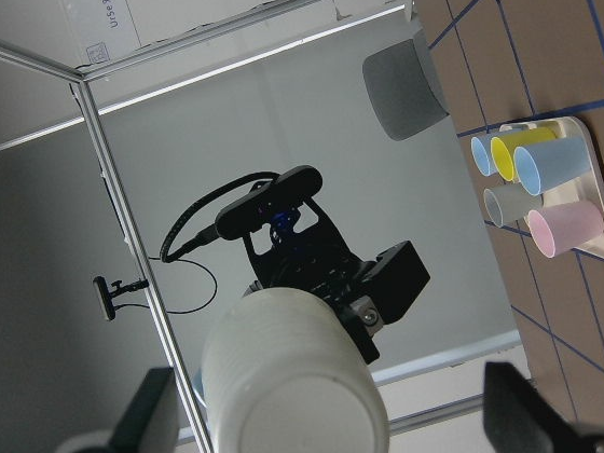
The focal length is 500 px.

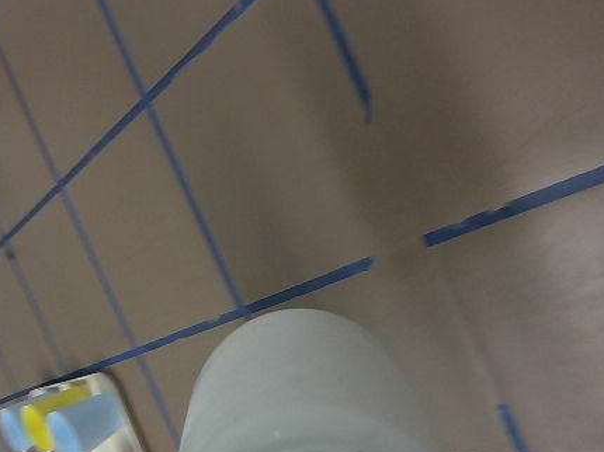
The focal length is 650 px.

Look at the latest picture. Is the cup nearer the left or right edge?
Left
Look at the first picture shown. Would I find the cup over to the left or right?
Right
